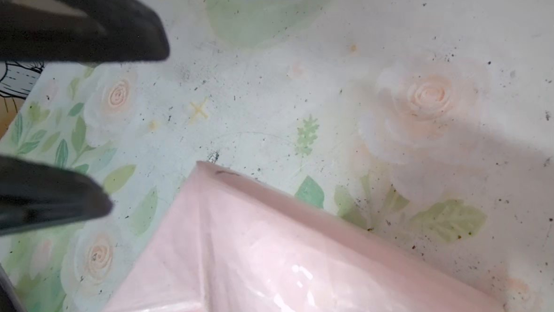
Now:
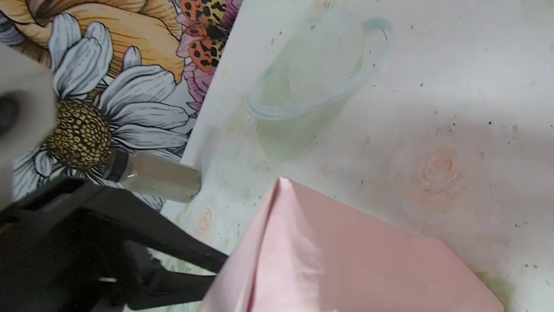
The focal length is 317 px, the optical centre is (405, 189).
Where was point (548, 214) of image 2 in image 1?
[527, 158]
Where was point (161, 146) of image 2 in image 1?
out of view
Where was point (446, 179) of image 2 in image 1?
[436, 108]
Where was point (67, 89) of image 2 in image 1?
out of view
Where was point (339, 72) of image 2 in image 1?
out of view
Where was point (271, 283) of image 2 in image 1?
moved
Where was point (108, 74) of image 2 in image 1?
out of view
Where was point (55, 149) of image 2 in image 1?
out of view
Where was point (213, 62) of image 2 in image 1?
out of view
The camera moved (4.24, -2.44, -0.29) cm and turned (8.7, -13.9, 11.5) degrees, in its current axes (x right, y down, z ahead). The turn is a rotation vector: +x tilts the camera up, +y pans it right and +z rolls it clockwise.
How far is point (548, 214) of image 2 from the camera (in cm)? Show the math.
In image 1: (527, 158)
Lens distortion: small
Without the rotation = (527, 158) rotated by (-8.7, 13.9, -11.5) degrees = (619, 170)
Parallax in x = 619 - 548 = 71 px
Pixels from centre = 619 - 405 = 214 px
Depth = (focal length * move right - pixels from centre * move ahead) / parallax = (317 * 4.24 - 214 * (-0.29)) / 71 = (1344.08 - (-62.06)) / 71 = 1406.14 / 71 = 19.8 cm
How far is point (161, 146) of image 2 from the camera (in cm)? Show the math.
In image 1: out of view, so can't triangulate
Depth ~ 59.8 cm
